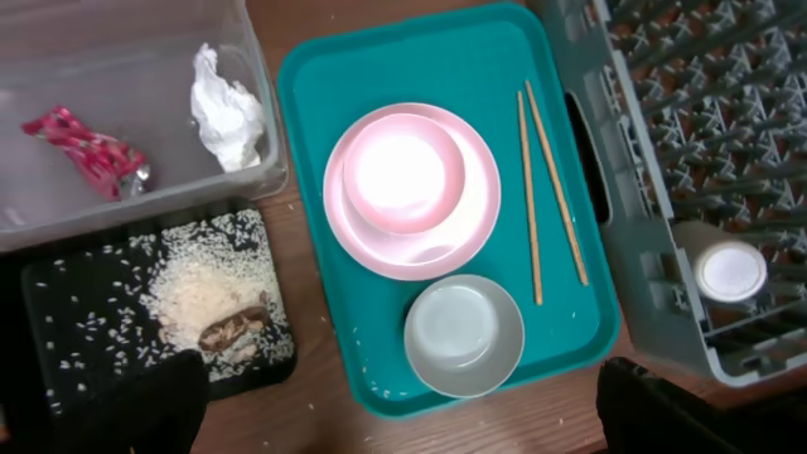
the red wrapper camera distance:
39.5 cm
the small pale pink round bowl at [405, 165] from gripper fingertips:
35.9 cm
lateral correction for the red wrapper:
left 28.9 cm
